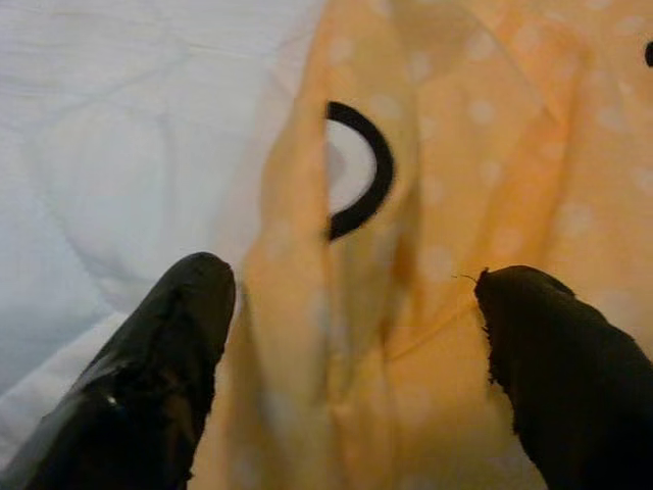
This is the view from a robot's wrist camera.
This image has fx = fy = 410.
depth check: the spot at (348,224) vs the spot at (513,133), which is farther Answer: the spot at (513,133)
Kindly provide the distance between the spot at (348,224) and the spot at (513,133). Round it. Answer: ~3 in
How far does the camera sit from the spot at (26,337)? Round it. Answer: ~6 in
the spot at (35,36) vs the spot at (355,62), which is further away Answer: the spot at (35,36)
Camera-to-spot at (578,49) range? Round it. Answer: ~6 in
